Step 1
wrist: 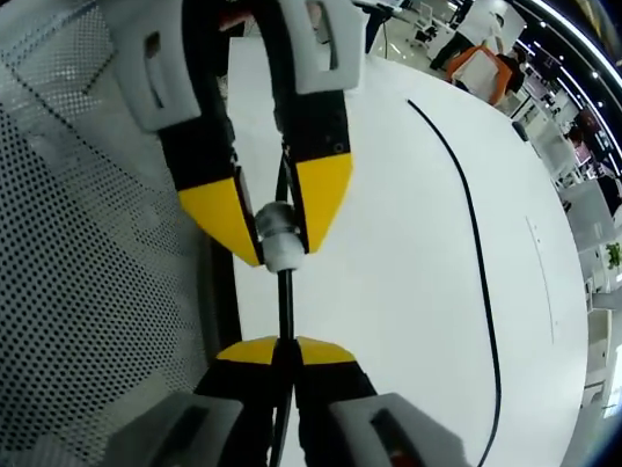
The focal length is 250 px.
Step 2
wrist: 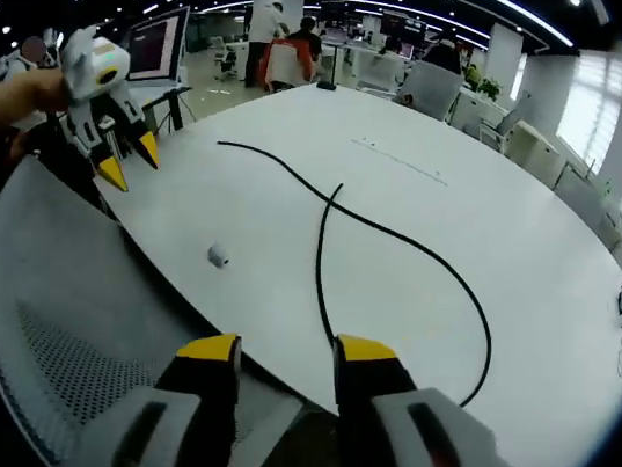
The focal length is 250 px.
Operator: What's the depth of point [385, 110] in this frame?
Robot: Close to 91.0 cm.
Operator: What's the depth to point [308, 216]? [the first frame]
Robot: Maybe 9.8 cm.
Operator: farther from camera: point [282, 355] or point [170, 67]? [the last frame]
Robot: Point [170, 67] is further away.
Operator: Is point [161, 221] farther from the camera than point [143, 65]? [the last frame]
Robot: no
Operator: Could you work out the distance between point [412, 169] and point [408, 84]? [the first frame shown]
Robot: Estimated: 28.6 cm.
